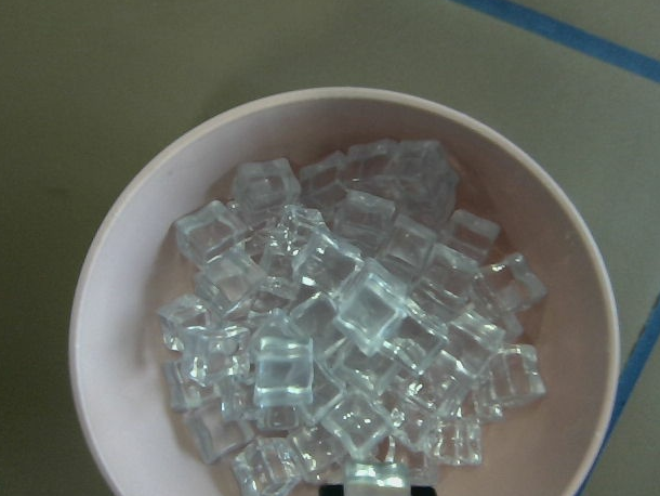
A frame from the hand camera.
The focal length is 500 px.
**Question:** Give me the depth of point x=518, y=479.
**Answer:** It's about 8.4 inches away.

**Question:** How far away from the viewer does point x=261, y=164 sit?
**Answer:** Its depth is about 8.8 inches.

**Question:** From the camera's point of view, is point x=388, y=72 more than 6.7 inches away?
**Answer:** Yes

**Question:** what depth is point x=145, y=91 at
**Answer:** 10.6 inches, roughly.

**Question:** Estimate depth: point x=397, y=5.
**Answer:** About 10.2 inches.

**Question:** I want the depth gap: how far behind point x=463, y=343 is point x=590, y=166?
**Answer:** 1.9 inches more distance.

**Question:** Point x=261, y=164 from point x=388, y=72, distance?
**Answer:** approx 3.6 inches

